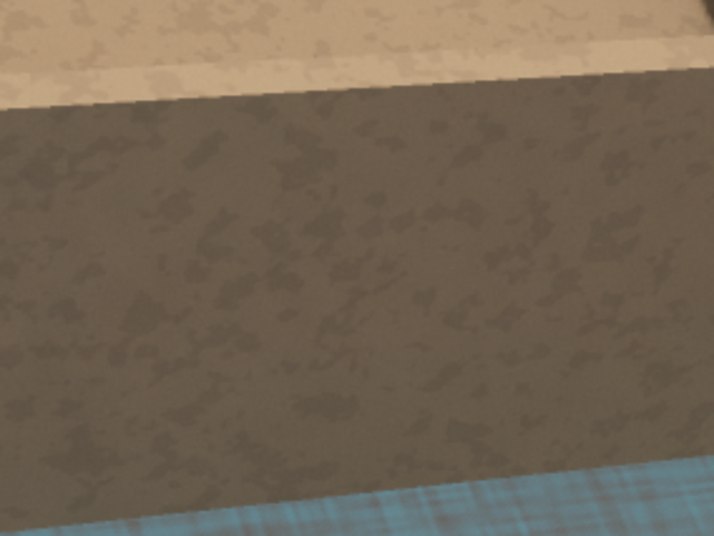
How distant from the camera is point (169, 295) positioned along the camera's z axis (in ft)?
1.308

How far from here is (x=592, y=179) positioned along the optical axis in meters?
0.404

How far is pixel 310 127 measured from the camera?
0.384 m

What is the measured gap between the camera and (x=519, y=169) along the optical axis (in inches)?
15.72
